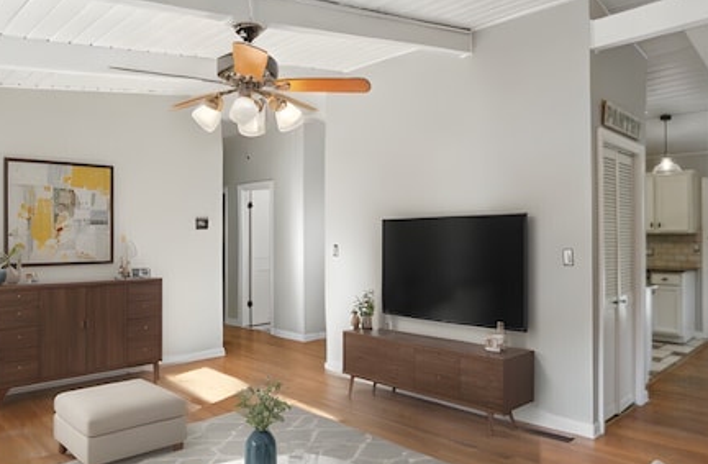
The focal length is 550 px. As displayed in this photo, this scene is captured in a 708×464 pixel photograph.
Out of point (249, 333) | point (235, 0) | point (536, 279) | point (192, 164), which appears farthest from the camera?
point (249, 333)

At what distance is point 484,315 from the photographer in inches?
162

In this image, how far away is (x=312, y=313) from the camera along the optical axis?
7396 mm

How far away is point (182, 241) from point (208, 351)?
1.30 m

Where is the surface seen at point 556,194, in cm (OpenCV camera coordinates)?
(145, -27, 380)

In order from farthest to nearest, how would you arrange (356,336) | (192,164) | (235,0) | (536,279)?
(192,164), (356,336), (536,279), (235,0)

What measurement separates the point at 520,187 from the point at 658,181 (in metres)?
3.74

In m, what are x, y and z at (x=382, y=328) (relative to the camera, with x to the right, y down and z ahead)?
(0.27, 0.90, 5.03)

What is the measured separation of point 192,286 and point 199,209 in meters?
0.87

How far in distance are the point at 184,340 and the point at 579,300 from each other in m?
4.36

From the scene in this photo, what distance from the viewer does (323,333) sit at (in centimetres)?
752

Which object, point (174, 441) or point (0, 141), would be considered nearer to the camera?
point (174, 441)

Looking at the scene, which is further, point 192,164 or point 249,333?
point 249,333

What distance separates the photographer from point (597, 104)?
3.71 meters

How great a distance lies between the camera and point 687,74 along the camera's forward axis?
4679 mm

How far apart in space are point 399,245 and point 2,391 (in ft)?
11.3

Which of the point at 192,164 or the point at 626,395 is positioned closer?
the point at 626,395

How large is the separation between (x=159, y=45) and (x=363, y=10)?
161 centimetres

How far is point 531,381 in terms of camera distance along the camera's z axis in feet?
12.8

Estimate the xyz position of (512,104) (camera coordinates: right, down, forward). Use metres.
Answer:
(1.20, -0.96, 4.06)

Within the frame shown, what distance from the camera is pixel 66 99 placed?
5416 mm

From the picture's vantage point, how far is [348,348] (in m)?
4.88

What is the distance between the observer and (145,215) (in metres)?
5.94
